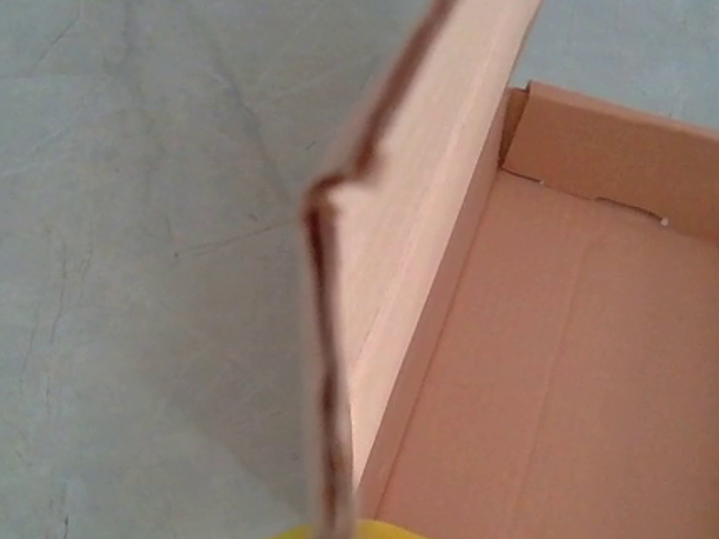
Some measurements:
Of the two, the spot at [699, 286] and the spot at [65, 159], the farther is the spot at [699, 286].
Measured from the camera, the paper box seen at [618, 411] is 8.2 inches away.
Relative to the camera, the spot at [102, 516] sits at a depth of 6.3 inches.
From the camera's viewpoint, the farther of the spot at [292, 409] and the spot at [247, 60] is the spot at [247, 60].
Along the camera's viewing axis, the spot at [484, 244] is 8.9 inches out.
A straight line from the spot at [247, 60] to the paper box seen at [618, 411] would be 6.5 inches long.
